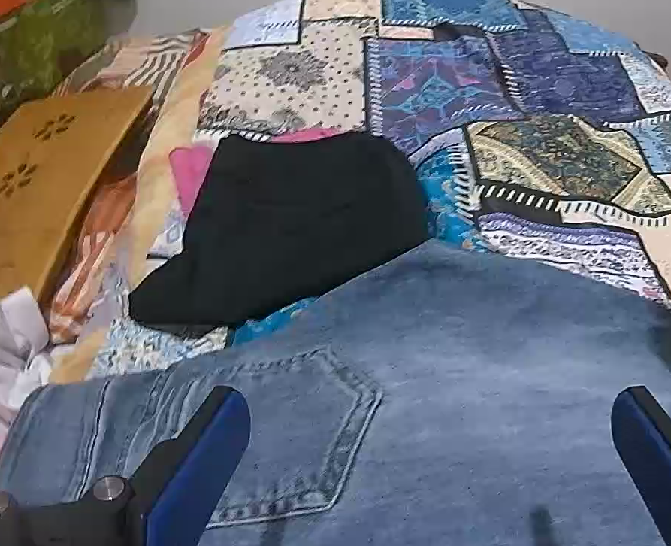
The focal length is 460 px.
<question>Between the patchwork-quilted bed at (578, 140) and the blue denim pants at (428, 425), how far is it, in inches? Reply in plain English.</question>
<answer>The Euclidean distance from the blue denim pants at (428, 425) to the patchwork-quilted bed at (578, 140) measures 16.4 inches.</answer>
<question>How far off is the patchwork-quilted bed at (578, 140) from whoever took this picture, in inches? Reply in plain English.</question>
<answer>The range from the camera to the patchwork-quilted bed at (578, 140) is 18.2 inches.</answer>
<question>From this vantage point, how far off is the quilt at (525, 131), in inches? Reply in plain English.</question>
<answer>The camera sees the quilt at (525, 131) at a depth of 17.8 inches.</answer>
<question>Say whether the surface at (382, 26) sits closer to the lens than the blue denim pants at (428, 425) does. Yes or no?</question>
<answer>no</answer>
<question>Depth reading at the surface at (475, 409), in inches? Reply in plain English.</question>
<answer>Measured from the camera, the surface at (475, 409) is 8.0 inches away.</answer>
<question>Next, the distance between the surface at (382, 26) and the quilt at (525, 131). Report lengths in inches. Reply in plain English.</question>
<answer>The surface at (382, 26) and the quilt at (525, 131) are 13.9 inches apart.</answer>
<question>The surface at (43, 373) and the surface at (456, 368): which is further from the camera? Reply in plain English.</question>
<answer>Between the surface at (43, 373) and the surface at (456, 368), the object deeper in the scene is the surface at (43, 373).</answer>
